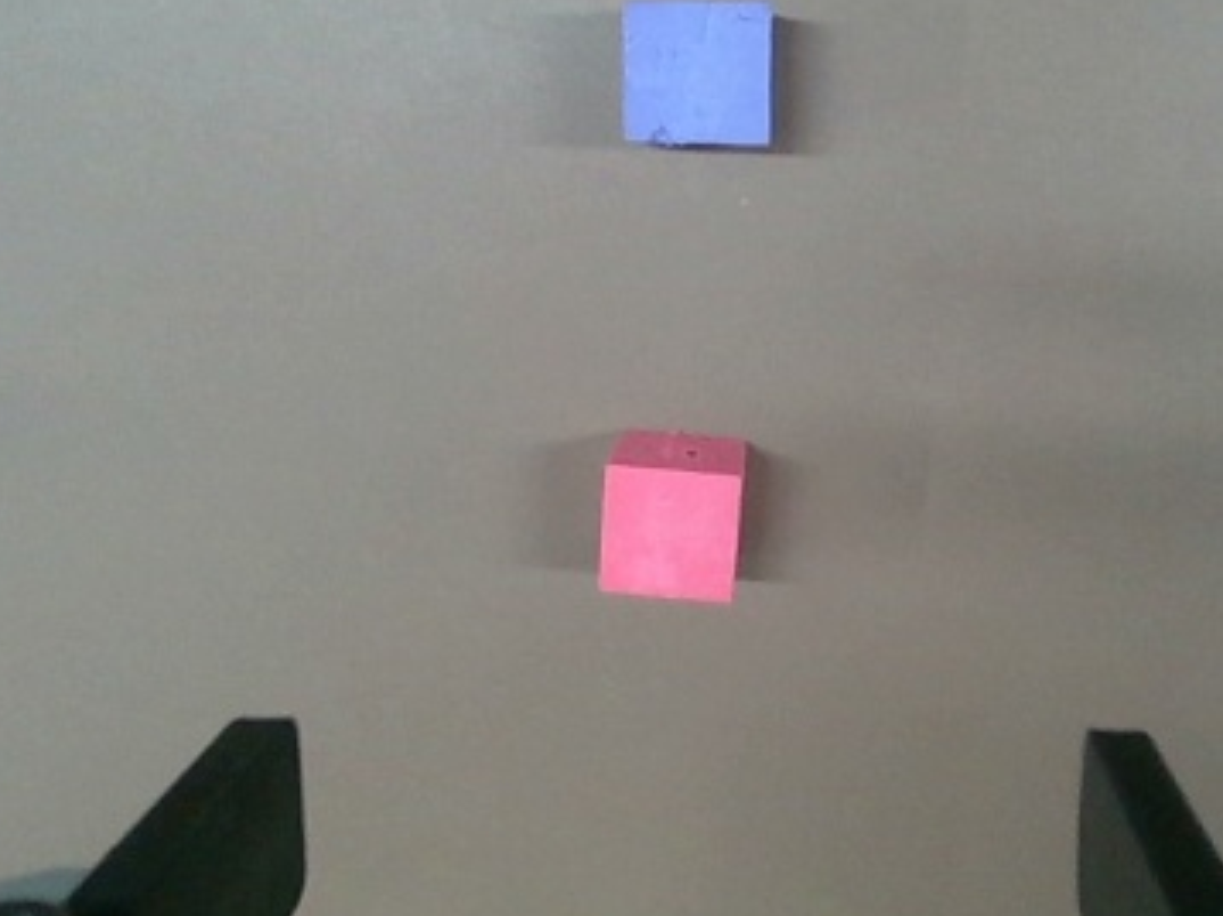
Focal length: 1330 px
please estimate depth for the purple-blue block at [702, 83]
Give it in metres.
It's roughly 0.552 m from the lens.

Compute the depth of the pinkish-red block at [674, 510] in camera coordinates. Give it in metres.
Estimated at 0.581 m.

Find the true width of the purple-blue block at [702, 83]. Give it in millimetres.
About 65 mm across.

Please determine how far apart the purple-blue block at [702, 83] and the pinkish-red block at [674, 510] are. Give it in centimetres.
My estimate is 18.5 cm.

